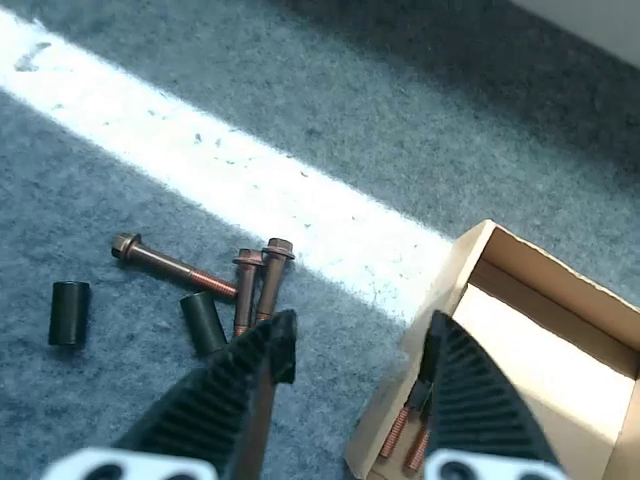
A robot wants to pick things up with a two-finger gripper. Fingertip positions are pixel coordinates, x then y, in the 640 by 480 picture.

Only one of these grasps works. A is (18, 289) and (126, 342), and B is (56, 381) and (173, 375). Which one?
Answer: A

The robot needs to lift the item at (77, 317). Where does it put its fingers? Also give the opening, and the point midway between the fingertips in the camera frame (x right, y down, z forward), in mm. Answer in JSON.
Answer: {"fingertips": [[37, 314], [108, 314]], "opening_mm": 38, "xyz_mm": [-145, 41, 255]}

